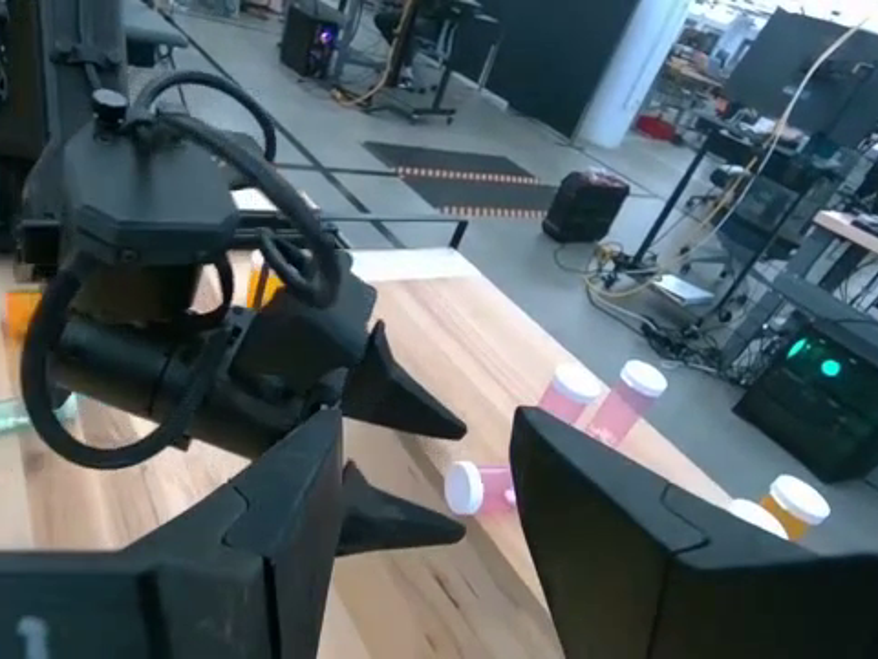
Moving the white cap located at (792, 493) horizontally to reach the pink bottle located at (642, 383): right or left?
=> Left
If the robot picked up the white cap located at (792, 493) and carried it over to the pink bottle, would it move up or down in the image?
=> Up
